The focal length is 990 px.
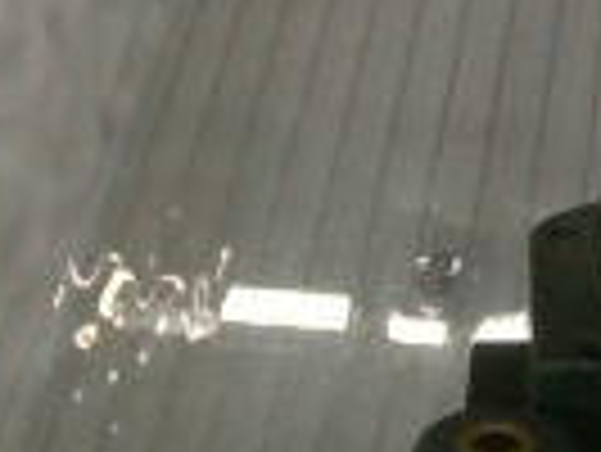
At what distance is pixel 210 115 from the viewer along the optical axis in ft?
0.72

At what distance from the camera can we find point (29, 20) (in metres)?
0.19

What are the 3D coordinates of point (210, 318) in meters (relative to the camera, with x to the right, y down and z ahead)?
(-0.016, 0.018, 0.198)

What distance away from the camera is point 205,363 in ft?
0.64

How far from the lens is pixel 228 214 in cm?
20.8

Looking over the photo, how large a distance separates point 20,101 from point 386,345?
7.9cm

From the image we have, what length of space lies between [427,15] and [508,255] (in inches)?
2.44

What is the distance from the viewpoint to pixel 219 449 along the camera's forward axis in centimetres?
18.5

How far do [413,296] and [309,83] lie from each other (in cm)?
5.6

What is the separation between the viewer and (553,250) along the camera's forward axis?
0.312ft

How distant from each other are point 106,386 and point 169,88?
2.65 inches

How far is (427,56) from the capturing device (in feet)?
0.70

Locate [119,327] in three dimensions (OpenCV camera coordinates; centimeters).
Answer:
(-3.3, 2.0, 20.2)

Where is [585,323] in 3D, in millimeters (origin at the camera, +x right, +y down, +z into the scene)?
(24, 8, 81)

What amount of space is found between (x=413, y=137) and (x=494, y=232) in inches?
1.12

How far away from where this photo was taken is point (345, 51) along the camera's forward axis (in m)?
0.22

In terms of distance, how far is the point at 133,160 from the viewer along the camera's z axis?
22.0 centimetres

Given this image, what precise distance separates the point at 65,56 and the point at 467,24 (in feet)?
0.27
